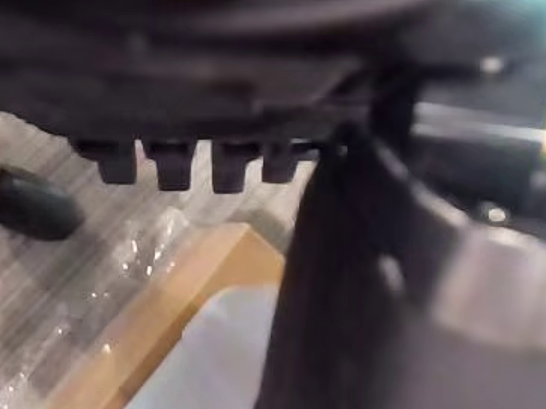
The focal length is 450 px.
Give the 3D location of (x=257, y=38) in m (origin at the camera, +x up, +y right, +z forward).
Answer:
(0.019, -0.002, 0.051)

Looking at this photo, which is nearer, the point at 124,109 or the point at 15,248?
the point at 124,109

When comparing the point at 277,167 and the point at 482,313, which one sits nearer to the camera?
the point at 482,313

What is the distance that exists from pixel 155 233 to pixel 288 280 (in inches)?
20.91

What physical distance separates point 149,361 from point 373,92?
0.368 metres

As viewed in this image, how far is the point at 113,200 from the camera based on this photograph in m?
0.554

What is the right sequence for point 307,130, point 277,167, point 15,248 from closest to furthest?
point 307,130 < point 277,167 < point 15,248

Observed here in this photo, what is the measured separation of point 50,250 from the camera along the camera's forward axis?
1.713 ft

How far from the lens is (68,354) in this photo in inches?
20.20

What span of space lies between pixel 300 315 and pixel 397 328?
1.7 centimetres

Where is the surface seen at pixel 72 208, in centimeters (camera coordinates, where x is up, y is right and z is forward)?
(-0.5, -24.4, 52.0)

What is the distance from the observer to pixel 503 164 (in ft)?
0.173

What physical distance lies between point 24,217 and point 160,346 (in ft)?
0.757

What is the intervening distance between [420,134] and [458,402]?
0.029 meters

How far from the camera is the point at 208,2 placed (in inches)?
1.89

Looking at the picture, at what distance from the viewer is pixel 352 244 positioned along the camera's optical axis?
5.7 cm

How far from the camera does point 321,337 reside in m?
0.061

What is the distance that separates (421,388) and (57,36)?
57 mm

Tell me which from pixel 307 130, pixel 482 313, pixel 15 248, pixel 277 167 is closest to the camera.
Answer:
pixel 482 313

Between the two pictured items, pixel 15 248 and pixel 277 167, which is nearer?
pixel 277 167

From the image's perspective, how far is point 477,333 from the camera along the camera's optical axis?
5.0 centimetres

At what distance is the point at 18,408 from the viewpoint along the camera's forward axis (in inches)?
19.47

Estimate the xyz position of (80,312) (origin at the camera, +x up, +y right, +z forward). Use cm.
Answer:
(-13.6, -24.1, 53.8)
